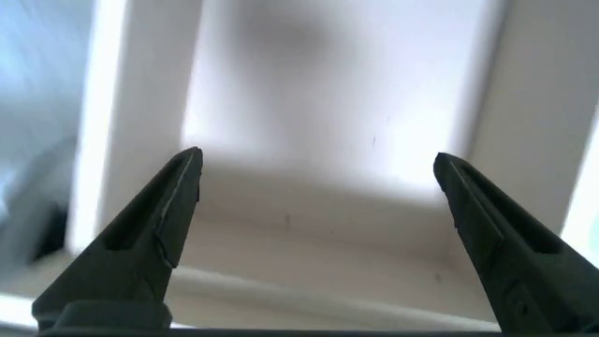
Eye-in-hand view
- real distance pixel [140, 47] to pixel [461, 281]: 35.2 cm
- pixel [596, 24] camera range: 21.7 cm
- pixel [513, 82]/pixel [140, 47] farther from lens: pixel [513, 82]
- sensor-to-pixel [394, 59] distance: 34.0 cm
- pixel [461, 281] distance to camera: 30.1 cm
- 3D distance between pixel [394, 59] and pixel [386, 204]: 16.6 cm
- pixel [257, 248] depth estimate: 29.9 cm
